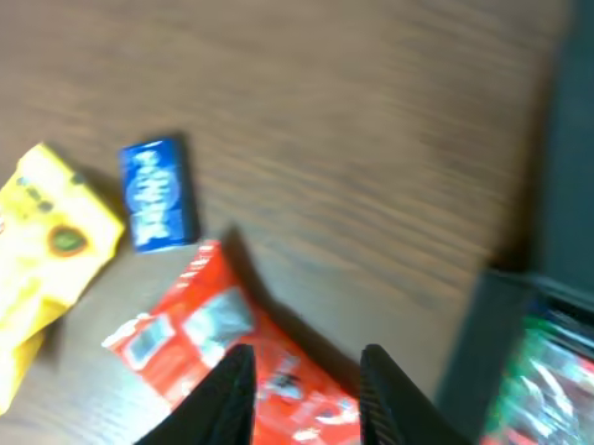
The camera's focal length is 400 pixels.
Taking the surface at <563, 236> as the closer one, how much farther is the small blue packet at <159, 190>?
Approx. 2.9in
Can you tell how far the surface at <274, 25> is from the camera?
Approx. 11.8in
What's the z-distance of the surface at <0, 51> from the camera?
Approx. 12.7in
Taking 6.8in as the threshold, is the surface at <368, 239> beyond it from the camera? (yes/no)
Yes
